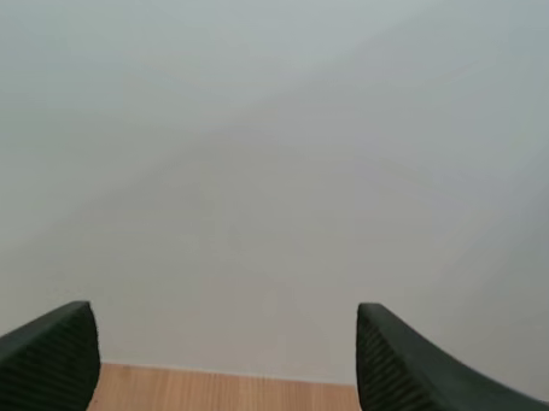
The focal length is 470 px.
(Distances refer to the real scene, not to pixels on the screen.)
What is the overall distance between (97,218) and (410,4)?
1.187 ft

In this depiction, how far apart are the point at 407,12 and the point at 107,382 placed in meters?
0.488

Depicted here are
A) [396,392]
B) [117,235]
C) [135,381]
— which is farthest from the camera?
[135,381]

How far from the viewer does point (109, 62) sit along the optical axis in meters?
0.416

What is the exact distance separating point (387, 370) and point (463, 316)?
0.486 m

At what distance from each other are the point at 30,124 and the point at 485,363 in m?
0.562

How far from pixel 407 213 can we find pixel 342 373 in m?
0.215

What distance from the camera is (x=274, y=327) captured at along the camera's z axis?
0.532m

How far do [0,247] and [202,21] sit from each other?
31.6cm

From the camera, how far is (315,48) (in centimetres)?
41.2

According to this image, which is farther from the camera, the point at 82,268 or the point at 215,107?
the point at 82,268

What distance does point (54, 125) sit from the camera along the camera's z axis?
1.440ft

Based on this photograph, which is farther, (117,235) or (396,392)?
(117,235)

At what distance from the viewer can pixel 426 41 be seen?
41.0cm

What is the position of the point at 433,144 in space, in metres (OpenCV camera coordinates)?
(0.154, -0.060, 0.448)

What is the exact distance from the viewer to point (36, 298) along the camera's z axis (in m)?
0.516

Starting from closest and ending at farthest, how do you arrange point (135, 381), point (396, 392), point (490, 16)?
point (396, 392)
point (490, 16)
point (135, 381)

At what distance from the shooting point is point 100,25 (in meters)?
0.403

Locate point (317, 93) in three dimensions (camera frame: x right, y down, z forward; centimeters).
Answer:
(4.0, -10.4, 42.8)

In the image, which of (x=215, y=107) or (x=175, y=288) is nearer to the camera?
(x=215, y=107)

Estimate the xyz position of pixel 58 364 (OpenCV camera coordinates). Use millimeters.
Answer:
(-44, 32, 95)

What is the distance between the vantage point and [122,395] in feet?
1.667

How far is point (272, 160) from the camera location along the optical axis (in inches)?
17.85
